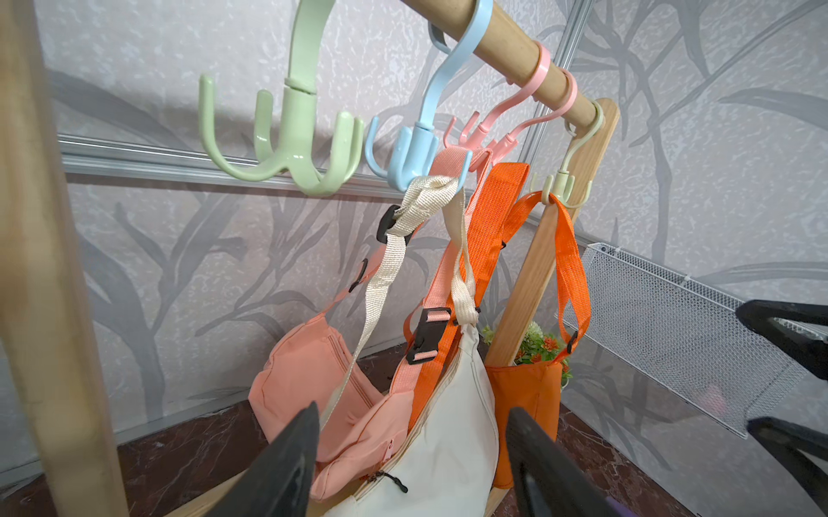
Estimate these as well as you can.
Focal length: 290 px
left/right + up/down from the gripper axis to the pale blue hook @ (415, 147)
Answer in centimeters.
right 0.3 cm / up 6.0 cm
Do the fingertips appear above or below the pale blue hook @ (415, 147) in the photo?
below
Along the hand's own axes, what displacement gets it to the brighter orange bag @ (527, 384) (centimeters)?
right 16.5 cm / down 25.0 cm / forward 22.9 cm
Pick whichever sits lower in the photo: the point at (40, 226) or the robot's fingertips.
the robot's fingertips
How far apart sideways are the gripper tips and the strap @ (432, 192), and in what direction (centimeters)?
right 1.4 cm
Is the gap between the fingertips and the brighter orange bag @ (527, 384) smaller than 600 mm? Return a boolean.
true
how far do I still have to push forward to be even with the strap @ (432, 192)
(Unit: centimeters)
approx. 13.2 cm
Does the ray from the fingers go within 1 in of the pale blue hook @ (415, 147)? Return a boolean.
false
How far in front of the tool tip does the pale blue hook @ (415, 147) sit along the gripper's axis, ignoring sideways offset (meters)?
approx. 0.154 m
